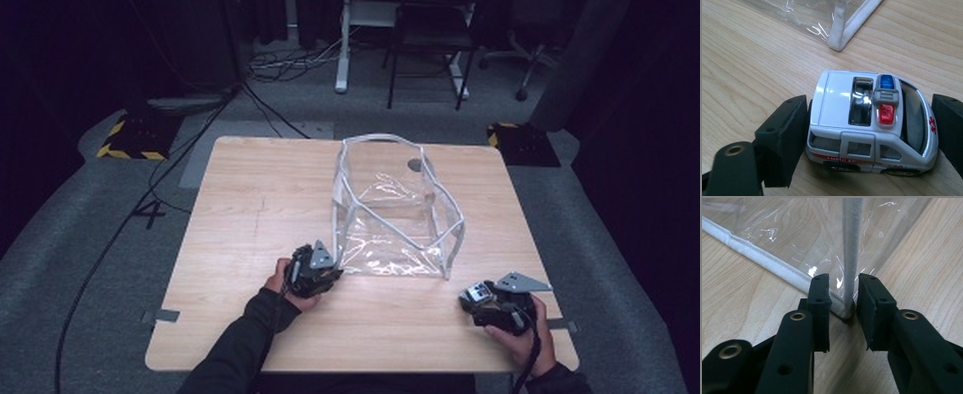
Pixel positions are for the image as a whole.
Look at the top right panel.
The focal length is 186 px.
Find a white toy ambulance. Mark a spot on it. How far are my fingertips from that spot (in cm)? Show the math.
Where the fingertips would meet: at (867, 104), depth ≈ 11.2 cm
White toy ambulance: at (870, 123), depth ≈ 7.4 cm
Forward = object depth - fingertip depth = 7.4 - 11.2 = -3.8 cm
Right of the fingertips ≈ -0.2 cm
Down from the fingertips ≈ 0.5 cm
Total distance = √(forward² + right² + down²) = √((-3.8)² + (-0.2)² + 0.5²) = 3.8 cm
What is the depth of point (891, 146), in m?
0.072
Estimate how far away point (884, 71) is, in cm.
12.7
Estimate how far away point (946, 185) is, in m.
0.092
